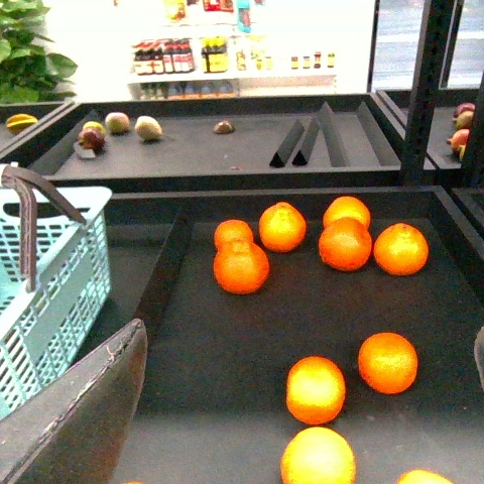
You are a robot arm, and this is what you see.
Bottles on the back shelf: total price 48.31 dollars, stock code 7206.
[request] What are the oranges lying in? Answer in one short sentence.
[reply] The oranges are lying in a dark display bin.
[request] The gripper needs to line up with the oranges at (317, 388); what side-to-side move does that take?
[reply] right: 38 millimeters
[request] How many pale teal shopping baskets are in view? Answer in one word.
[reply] One
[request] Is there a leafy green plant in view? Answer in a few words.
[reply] Yes, there is.
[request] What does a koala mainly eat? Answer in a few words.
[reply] Eucalyptus leaves
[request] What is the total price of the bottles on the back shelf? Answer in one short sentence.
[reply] The total price of the bottles is 48.31 dollars.
